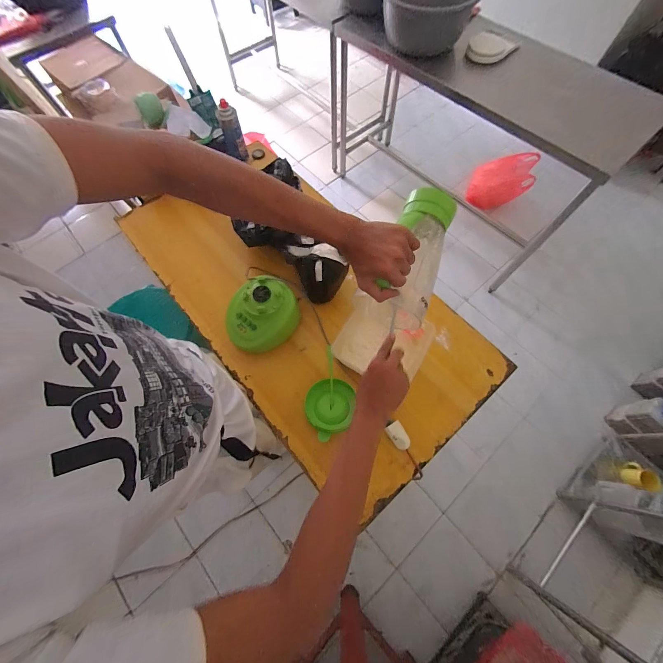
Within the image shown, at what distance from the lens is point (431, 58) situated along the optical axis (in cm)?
119.7

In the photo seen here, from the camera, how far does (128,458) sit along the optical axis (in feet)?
0.853

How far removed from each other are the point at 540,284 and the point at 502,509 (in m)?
1.137

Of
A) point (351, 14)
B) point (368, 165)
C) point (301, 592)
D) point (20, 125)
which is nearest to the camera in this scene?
point (20, 125)

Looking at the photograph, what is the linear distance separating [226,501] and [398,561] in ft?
3.414

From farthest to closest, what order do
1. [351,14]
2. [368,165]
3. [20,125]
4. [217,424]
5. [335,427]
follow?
[368,165] > [351,14] > [335,427] > [217,424] > [20,125]

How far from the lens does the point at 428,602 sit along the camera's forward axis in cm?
112.0

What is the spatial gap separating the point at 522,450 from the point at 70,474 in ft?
5.417

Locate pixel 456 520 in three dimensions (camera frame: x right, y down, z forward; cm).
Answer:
(52.6, 79.4, 123.2)

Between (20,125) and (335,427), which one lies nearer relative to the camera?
(20,125)

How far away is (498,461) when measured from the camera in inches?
54.39

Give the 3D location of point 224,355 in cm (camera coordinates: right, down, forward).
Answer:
(-29.1, 6.4, 79.4)

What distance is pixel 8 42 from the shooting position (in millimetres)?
1177

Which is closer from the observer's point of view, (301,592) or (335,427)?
(301,592)

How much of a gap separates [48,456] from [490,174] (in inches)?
84.14

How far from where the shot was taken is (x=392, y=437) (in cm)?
69.0

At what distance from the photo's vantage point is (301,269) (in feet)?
2.511

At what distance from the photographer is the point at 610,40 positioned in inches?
43.43

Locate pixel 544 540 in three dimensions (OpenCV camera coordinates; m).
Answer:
(0.829, 0.812, 1.141)

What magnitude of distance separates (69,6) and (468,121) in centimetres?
213.8

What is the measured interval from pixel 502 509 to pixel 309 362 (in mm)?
1153

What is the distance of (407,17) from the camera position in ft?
3.721

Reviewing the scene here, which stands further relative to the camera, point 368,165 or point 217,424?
point 368,165
